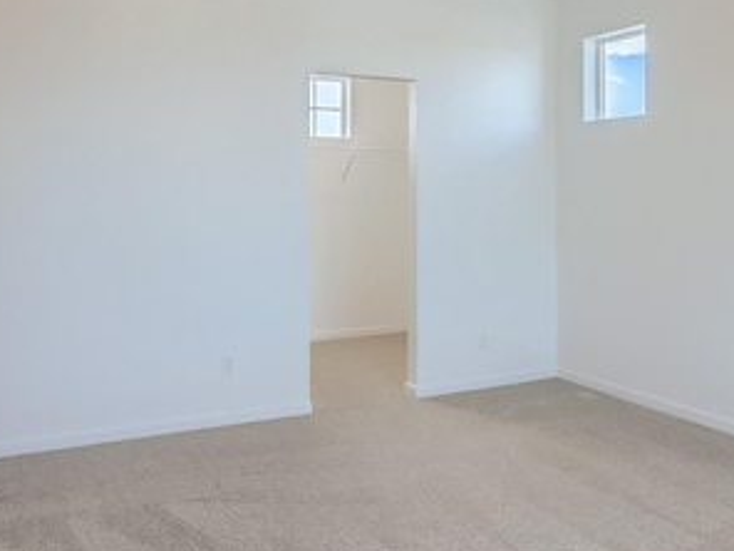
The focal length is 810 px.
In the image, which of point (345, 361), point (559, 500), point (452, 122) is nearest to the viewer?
point (559, 500)

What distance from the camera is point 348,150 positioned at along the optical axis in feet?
23.6

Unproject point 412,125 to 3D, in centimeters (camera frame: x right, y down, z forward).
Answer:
(29, -95, 502)

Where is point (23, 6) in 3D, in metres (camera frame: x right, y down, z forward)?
(-1.68, -1.34, 4.05)

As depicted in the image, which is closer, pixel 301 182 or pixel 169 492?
pixel 169 492

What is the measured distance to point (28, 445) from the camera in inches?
167

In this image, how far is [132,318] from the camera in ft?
14.5

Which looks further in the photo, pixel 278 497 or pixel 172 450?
pixel 172 450

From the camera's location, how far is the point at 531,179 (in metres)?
5.45

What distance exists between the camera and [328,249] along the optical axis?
7158mm

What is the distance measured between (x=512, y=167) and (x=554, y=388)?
1.49m

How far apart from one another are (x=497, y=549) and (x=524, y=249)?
2791 millimetres

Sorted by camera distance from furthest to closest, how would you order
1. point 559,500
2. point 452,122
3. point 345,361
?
1. point 345,361
2. point 452,122
3. point 559,500

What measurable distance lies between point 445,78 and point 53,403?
2.92 m

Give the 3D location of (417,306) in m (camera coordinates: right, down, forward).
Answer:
(0.33, 0.19, 5.16)

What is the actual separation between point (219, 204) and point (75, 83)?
0.96 m

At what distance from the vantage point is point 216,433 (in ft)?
14.8

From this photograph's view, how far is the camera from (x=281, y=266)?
15.6 ft

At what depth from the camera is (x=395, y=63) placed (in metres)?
4.94

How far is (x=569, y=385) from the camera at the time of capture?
5391mm

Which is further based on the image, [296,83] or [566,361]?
[566,361]

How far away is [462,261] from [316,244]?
211 cm

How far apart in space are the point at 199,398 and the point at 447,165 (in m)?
2.05
